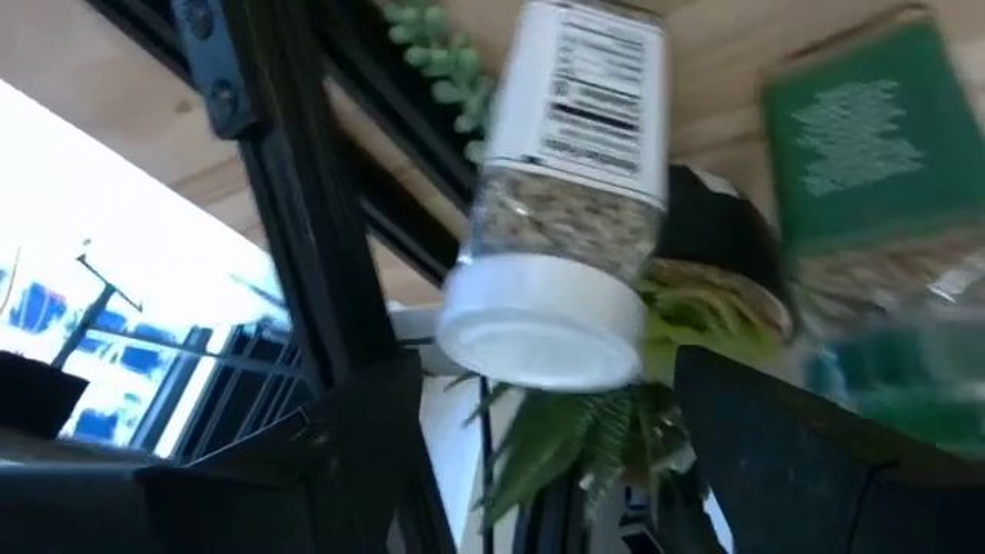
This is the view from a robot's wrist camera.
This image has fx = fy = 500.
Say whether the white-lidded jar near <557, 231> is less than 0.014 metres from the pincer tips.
no
